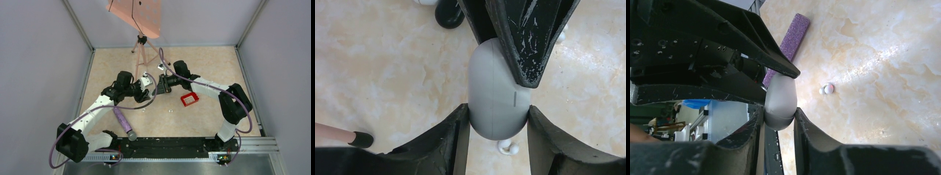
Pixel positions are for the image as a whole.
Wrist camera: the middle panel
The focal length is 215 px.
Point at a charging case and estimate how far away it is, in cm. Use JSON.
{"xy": [495, 83], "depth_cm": 12.0}
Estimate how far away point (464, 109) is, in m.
0.132
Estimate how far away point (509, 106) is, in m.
0.127
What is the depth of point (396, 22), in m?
0.304
